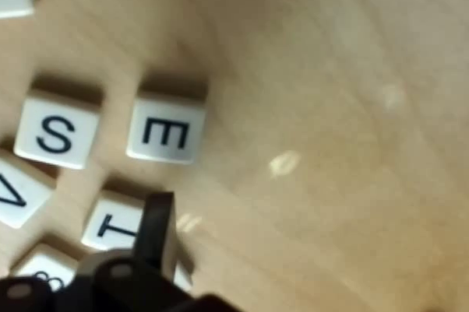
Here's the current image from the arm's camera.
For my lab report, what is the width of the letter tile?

I'd estimate 0.019 m.

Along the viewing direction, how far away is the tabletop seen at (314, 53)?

That's 0.145 m.

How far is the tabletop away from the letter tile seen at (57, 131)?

Approximately 0.068 m.

